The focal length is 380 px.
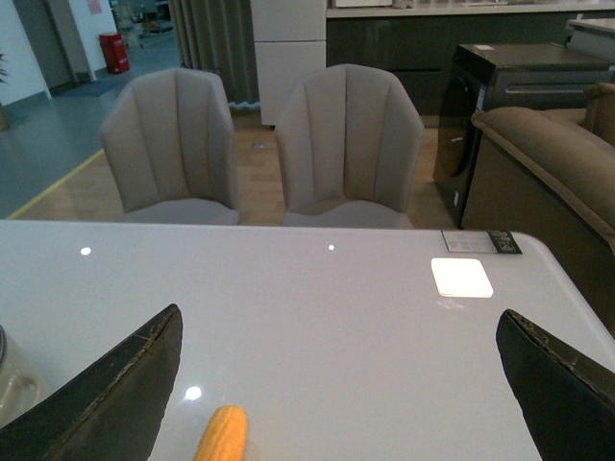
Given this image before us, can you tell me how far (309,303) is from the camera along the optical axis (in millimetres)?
618

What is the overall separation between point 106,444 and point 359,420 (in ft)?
1.41

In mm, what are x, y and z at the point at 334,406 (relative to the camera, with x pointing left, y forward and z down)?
(-32, 459, 207)

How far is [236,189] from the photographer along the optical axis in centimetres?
125.6

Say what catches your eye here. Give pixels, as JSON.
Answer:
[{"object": "brown sofa", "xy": [549, 155]}, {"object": "wooden floor", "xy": [255, 168]}, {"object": "dark cabinet", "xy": [509, 87]}]

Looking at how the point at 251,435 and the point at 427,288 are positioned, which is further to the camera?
the point at 427,288

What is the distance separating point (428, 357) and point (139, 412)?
503 mm

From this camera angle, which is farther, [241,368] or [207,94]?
[207,94]

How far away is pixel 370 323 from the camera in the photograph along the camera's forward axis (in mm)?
580

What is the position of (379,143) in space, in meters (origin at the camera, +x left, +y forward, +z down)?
(-0.223, 1.199, -0.287)

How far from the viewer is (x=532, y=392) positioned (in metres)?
0.09

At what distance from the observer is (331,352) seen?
53.1cm

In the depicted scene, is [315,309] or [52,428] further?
[315,309]

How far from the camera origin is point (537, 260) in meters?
0.70

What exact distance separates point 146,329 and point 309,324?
507 mm

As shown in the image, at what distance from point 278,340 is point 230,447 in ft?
0.64

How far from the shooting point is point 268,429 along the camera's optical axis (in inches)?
16.91

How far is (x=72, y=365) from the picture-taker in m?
0.51
